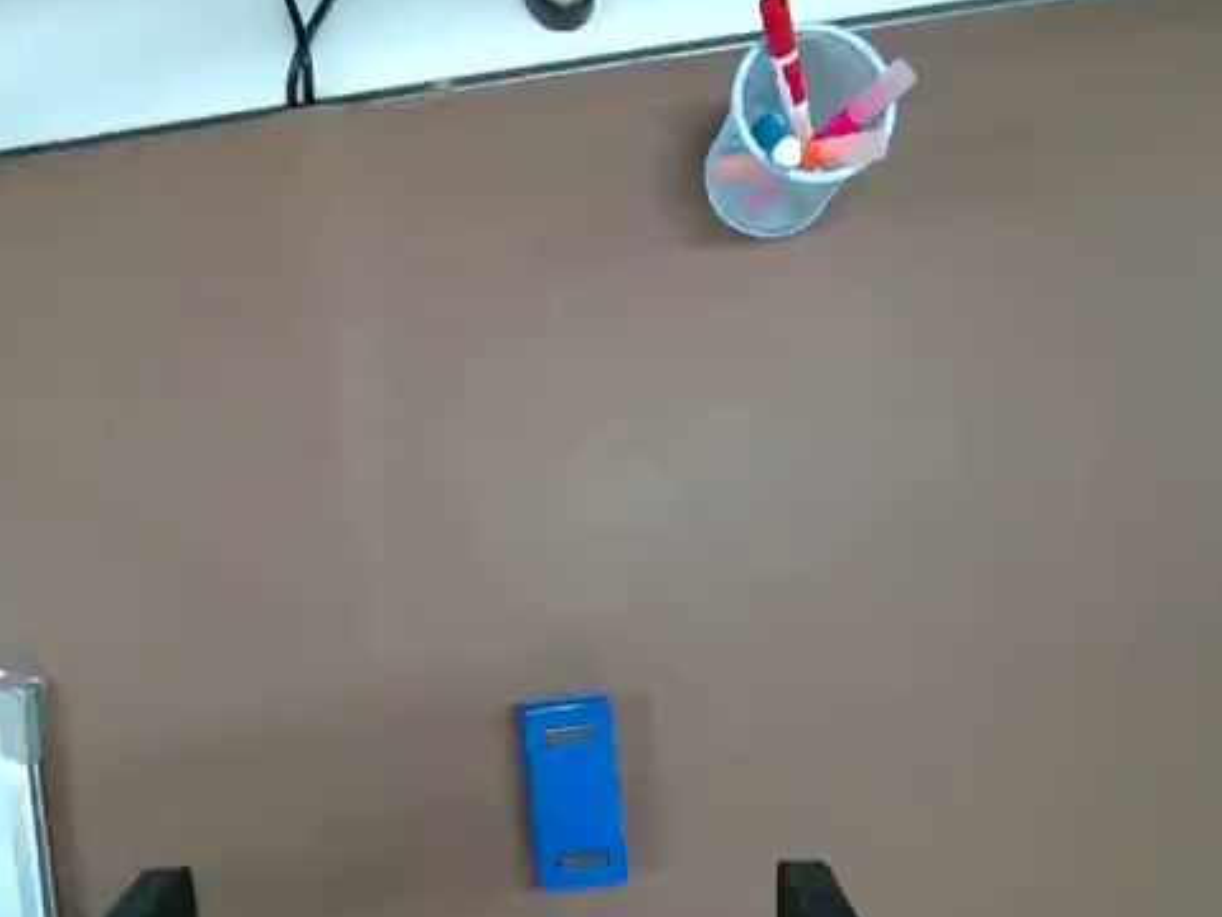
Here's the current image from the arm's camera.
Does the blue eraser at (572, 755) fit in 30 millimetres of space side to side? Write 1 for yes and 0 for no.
0
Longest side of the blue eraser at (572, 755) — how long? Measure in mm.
110
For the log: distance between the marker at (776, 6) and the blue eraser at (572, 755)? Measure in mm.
419
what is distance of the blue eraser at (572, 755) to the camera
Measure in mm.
566
